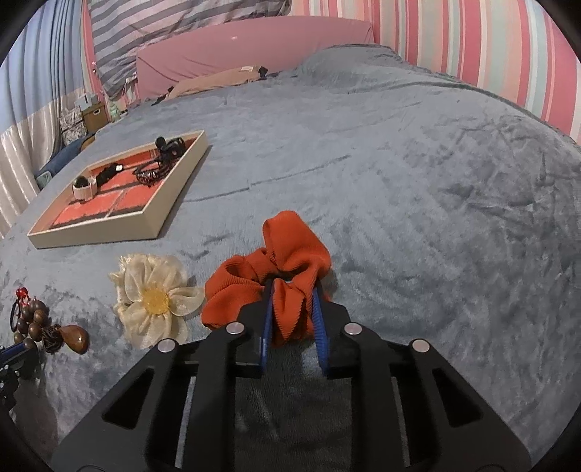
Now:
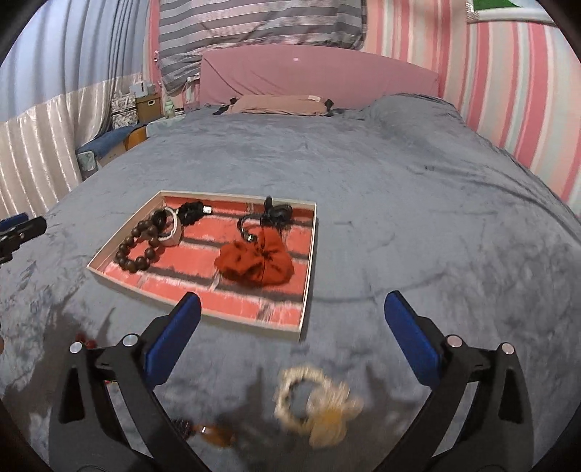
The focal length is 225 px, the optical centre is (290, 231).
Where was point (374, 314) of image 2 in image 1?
[245, 198]
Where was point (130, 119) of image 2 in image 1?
[79, 132]
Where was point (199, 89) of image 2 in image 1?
[138, 86]
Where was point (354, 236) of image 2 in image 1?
[243, 148]
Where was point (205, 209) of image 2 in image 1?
[118, 167]
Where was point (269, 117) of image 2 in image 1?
[201, 93]
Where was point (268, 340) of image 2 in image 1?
[132, 241]
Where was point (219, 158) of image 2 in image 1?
[144, 132]
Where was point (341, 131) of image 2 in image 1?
[268, 87]
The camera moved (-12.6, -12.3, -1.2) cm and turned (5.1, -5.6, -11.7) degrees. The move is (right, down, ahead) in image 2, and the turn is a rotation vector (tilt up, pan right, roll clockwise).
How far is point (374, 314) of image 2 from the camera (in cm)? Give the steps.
Same point in image 1: (245, 198)
Lens distortion: too large to triangulate
Depth ≈ 25.4 cm
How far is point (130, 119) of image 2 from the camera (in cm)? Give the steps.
Same point in image 1: (79, 132)
Lens distortion: too large to triangulate
Depth ≈ 145.4 cm
